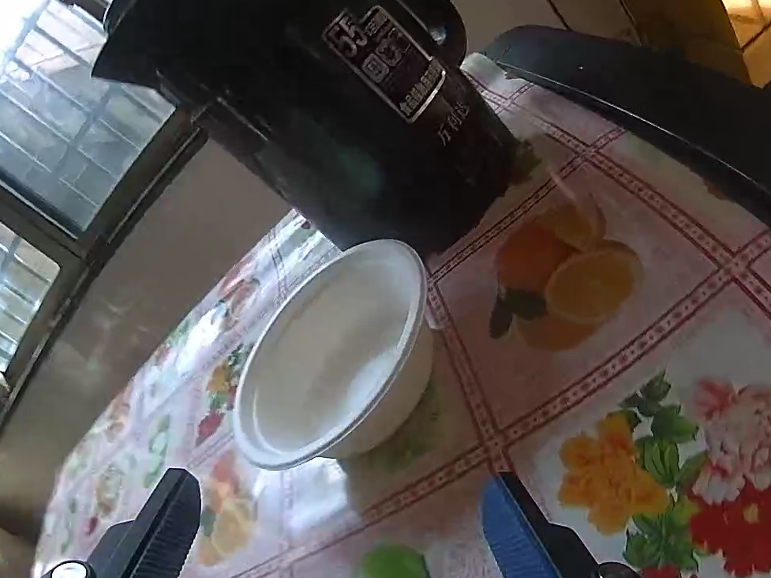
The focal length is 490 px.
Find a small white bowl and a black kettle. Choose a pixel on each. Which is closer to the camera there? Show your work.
Small white bowl: pixel (335, 358), depth ≈ 29.5 cm
Black kettle: pixel (316, 74), depth ≈ 23.3 cm
Compare the depths: 23.3 < 29.5
Closer to the camera: black kettle
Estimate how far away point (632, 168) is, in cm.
19.6
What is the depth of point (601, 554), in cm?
12.7
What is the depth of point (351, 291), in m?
0.283
